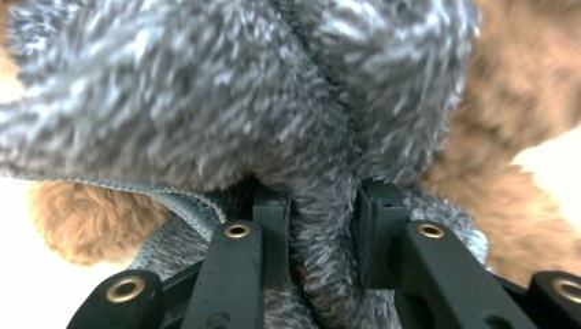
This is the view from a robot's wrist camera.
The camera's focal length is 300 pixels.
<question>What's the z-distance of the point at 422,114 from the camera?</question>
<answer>7.3 cm</answer>
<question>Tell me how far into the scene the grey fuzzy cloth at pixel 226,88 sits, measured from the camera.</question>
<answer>6.2 cm</answer>
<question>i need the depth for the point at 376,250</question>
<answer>7.8 cm</answer>
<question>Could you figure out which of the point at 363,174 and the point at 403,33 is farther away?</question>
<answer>the point at 363,174</answer>
